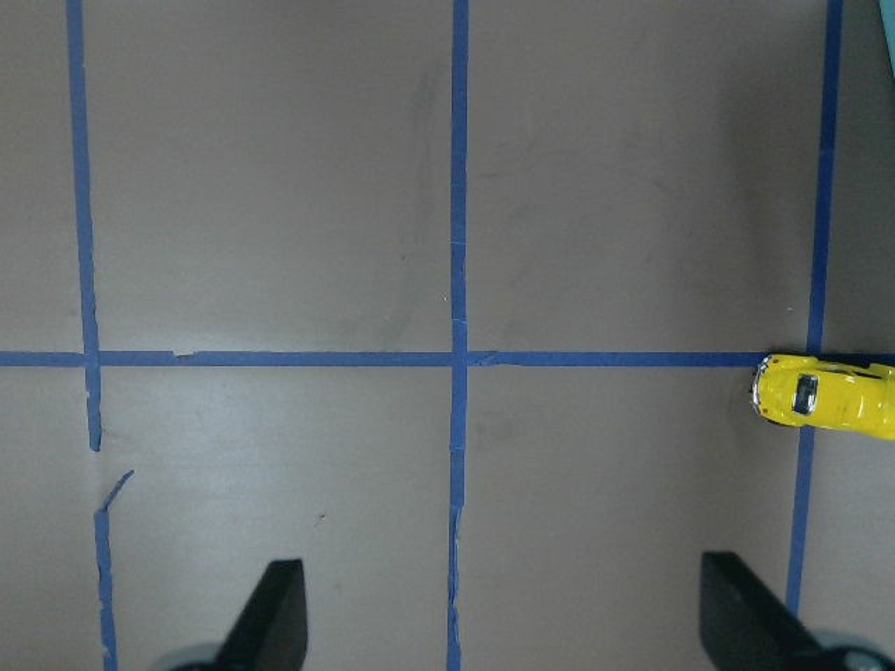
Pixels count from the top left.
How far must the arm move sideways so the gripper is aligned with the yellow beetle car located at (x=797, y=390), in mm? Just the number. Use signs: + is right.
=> +211
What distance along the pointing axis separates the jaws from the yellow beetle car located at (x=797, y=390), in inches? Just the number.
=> 10.3
